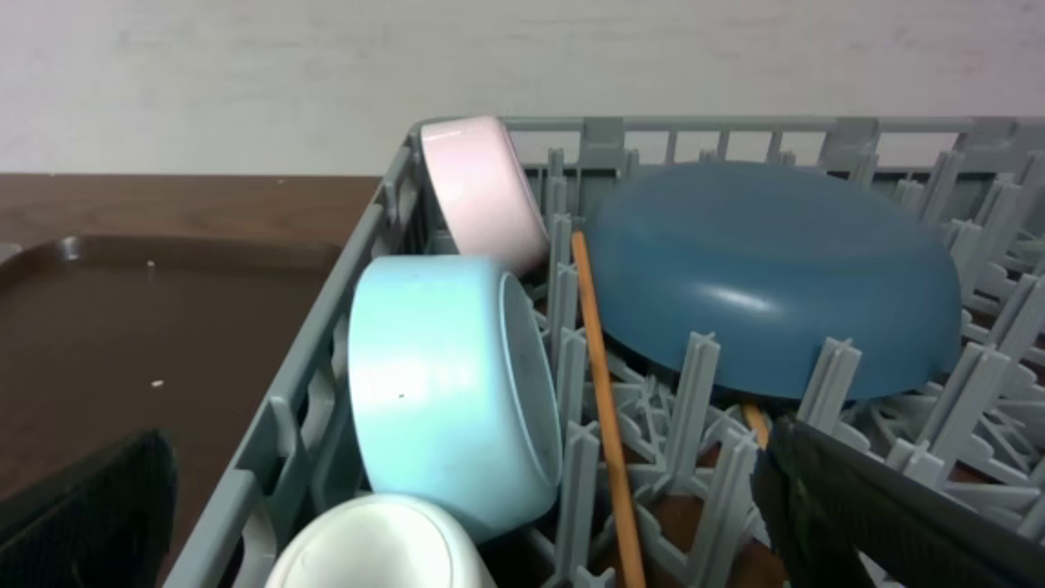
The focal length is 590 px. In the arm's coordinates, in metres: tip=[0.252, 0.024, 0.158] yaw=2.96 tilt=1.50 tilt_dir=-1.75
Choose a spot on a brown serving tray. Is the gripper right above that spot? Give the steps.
Brown serving tray: pixel (22, 370)
Going straight down, the gripper lands: below the picture
Gap right in the picture: about -0.288 m
Gap up in the picture: about 0.226 m
Picture right, in the arm's axes = (cos(yaw), sin(yaw)) = (cos(2.96), sin(2.96)) = (-0.984, 0.181)
Picture up, in the arm's axes = (-sin(yaw), cos(yaw)) = (-0.181, -0.984)
Move = gap right * picture right + gap up * picture up = -0.288 * (-0.984, 0.181) + 0.226 * (-0.181, -0.984) = (0.242, -0.275) m
Target = tip + move = (0.252, 0.024) + (0.242, -0.275) = (0.494, -0.251) m
Distance to move = sqrt(0.242^2 + (-0.275)^2) = 0.366 m
Lined up (within 0.02 m)? 0.366 >= 0.02, so no
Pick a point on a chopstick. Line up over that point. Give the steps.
Chopstick: pixel (590, 314)
Going straight down, the gripper lands: below the picture
Gap right in the picture: about 0.061 m
Gap up in the picture: about 0.182 m
Picture right, in the arm's axes = (cos(yaw), sin(yaw)) = (cos(2.96), sin(2.96)) = (-0.984, 0.181)
Picture up, in the arm's axes = (-sin(yaw), cos(yaw)) = (-0.181, -0.984)
Move = gap right * picture right + gap up * picture up = 0.061 * (-0.984, 0.181) + 0.182 * (-0.181, -0.984) = (-0.093, -0.168) m
Target = tip + move = (0.252, 0.024) + (-0.093, -0.168) = (0.159, -0.144) m
Distance to move = sqrt((-0.093)^2 + (-0.168)^2) = 0.192 m
Already lined up (within 0.02 m)? 0.192 >= 0.02, so no
